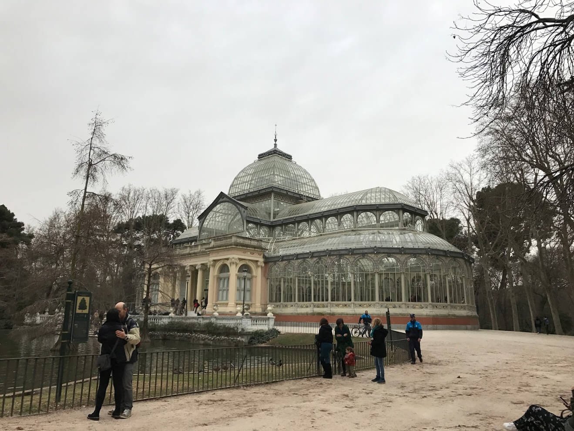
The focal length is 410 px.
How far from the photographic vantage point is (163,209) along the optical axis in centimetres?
4978

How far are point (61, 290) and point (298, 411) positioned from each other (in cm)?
1719

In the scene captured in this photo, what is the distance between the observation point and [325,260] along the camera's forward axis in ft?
108

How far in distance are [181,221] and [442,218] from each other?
35972mm

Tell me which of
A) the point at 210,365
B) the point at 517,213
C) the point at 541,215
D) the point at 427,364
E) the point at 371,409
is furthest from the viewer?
the point at 210,365

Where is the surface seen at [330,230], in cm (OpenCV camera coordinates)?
(403, 142, 3791)

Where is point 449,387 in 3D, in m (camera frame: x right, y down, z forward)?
(3.69, 3.91, 9.22)

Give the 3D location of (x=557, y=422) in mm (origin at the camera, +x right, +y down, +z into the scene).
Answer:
(3219, 2468, 4832)

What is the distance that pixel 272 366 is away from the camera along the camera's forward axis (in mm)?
10719

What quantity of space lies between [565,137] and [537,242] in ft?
58.0

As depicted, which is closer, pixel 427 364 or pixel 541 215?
pixel 541 215

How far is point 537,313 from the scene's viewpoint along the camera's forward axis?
41875mm

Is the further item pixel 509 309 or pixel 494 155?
pixel 509 309

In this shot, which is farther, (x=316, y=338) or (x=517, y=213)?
(x=316, y=338)

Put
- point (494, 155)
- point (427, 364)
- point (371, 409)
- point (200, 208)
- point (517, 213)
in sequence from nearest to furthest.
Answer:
point (371, 409) < point (517, 213) < point (427, 364) < point (494, 155) < point (200, 208)

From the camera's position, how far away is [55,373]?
14320 mm

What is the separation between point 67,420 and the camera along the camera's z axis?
646 cm

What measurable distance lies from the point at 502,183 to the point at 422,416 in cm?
1849

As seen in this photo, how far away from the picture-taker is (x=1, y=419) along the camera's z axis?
660 centimetres

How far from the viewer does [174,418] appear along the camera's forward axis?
21.7 feet

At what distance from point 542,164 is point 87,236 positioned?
21006 mm

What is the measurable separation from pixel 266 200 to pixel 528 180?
94.0ft

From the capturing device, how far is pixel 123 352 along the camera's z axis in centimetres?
677
